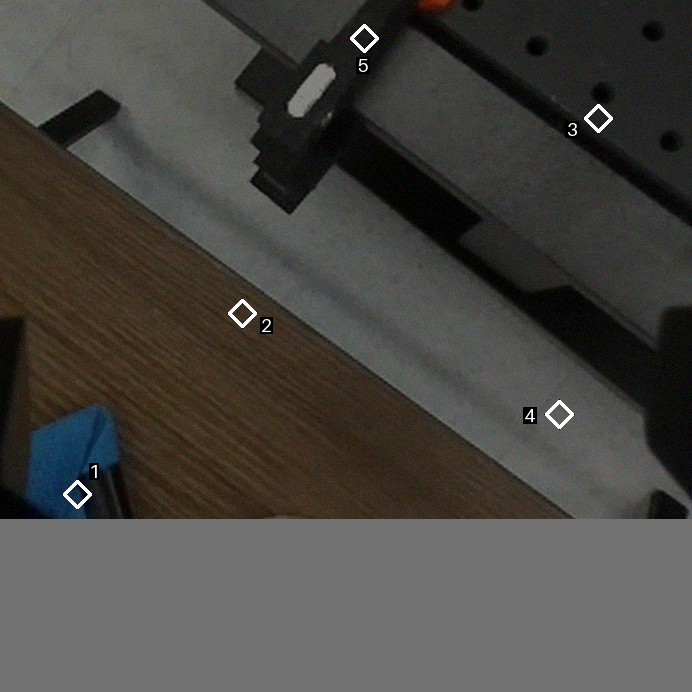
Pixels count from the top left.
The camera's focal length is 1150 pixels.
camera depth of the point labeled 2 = 0.462 m
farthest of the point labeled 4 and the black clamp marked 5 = the point labeled 4
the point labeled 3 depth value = 0.396 m
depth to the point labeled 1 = 0.447 m
